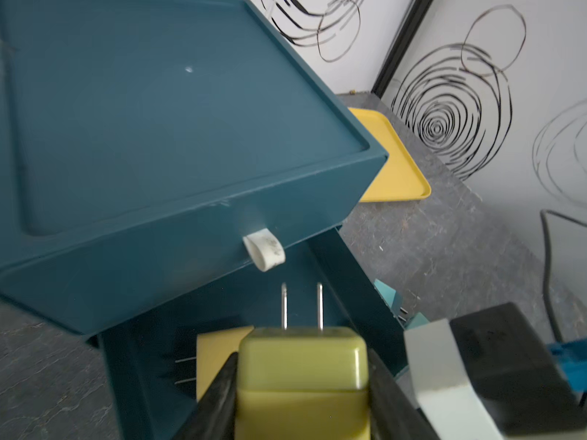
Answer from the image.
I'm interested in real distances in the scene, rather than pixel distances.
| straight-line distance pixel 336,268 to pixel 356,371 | 17.4cm |
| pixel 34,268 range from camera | 8.0cm |
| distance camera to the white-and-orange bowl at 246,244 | White-and-orange bowl not visible |
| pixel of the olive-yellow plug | 302,365 |
